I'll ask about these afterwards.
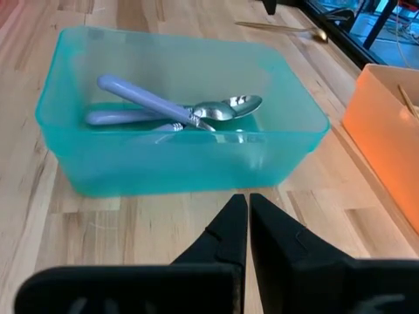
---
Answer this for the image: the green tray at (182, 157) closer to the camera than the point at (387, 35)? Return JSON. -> {"result": true}
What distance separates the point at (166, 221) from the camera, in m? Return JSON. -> {"result_m": 0.197}
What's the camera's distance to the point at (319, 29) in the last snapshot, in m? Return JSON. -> {"result_m": 0.518}
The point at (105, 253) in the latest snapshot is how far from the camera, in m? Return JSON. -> {"result_m": 0.174}
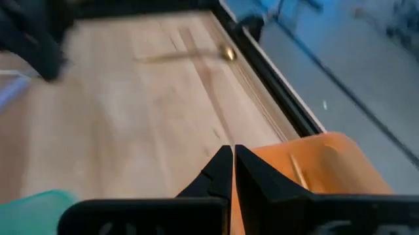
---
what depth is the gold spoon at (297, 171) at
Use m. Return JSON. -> {"result_m": 0.218}
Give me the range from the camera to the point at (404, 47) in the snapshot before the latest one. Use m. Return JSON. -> {"result_m": 3.287}
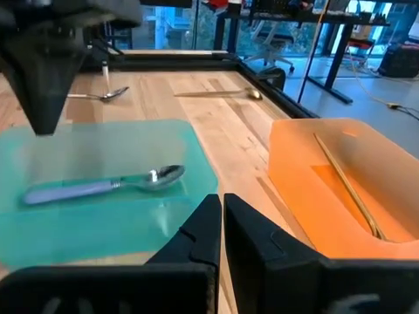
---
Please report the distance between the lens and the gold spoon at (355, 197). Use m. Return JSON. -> {"result_m": 0.320}
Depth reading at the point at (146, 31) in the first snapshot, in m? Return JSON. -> {"result_m": 0.393}
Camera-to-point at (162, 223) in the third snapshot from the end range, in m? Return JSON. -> {"result_m": 0.195}
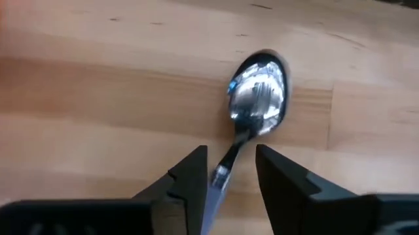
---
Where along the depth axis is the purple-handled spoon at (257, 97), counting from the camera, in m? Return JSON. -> {"result_m": 0.117}
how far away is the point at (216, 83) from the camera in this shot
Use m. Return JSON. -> {"result_m": 0.124}
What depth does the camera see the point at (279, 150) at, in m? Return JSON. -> {"result_m": 0.128}
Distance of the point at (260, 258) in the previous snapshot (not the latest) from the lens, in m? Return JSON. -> {"result_m": 0.061}
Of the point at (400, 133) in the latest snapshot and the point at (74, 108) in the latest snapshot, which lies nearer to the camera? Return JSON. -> {"result": "point at (74, 108) in the latest snapshot"}
